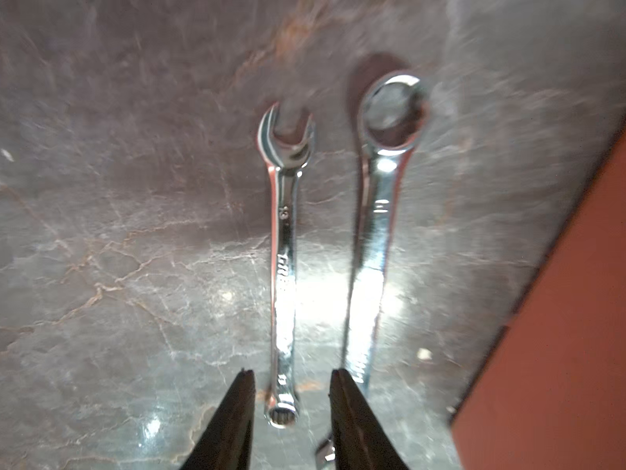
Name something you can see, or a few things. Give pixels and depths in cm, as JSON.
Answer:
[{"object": "longer wrench", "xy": [371, 244], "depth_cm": 13.2}, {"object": "small wrench", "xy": [285, 260], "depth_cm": 13.4}]

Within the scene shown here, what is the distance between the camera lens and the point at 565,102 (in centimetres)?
11.5

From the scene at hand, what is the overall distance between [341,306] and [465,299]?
6.4 centimetres

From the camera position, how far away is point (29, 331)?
0.470 feet

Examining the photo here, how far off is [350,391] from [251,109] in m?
0.107

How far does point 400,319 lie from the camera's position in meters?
0.146

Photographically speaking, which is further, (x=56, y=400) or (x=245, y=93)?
(x=56, y=400)

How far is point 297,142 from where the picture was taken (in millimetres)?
117

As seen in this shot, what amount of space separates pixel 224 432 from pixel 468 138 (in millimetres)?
134

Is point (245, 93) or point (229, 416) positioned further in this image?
point (245, 93)

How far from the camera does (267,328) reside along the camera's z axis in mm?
146

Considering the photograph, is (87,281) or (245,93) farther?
(87,281)

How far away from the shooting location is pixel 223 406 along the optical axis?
0.074 m

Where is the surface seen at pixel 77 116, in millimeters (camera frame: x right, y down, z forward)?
(-106, -50, 110)

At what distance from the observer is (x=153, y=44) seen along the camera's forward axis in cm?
10.3

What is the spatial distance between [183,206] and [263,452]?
0.162 metres

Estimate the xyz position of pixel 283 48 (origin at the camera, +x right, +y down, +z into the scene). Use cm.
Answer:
(-1.2, -7.1, 10.5)

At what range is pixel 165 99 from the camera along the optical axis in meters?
0.109
